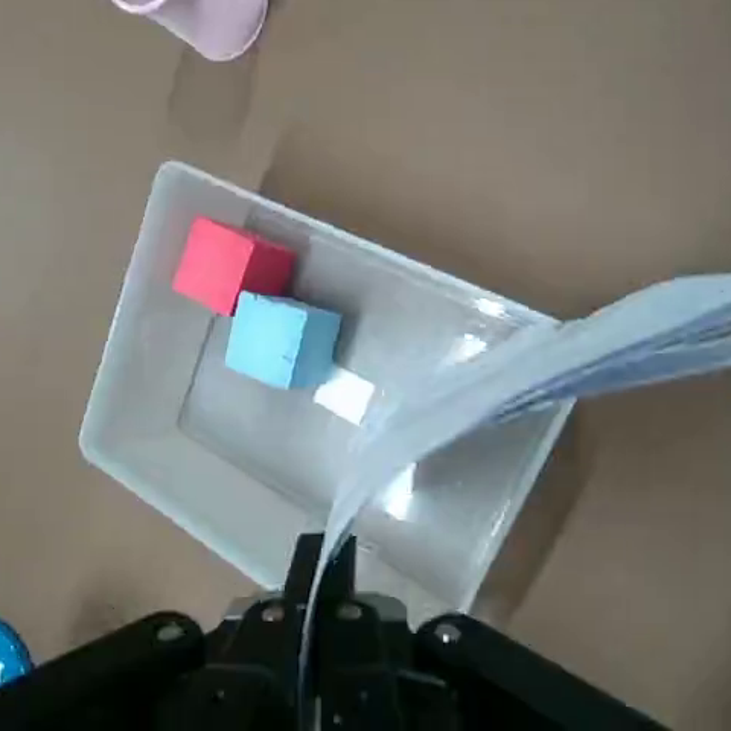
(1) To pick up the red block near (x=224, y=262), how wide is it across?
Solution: Probably around 8.3 cm.
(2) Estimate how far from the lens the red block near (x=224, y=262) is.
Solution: 44.7 cm.
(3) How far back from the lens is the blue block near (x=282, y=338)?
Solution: That's 42.9 cm.
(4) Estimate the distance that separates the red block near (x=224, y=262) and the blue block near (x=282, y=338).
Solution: Estimated: 7.7 cm.
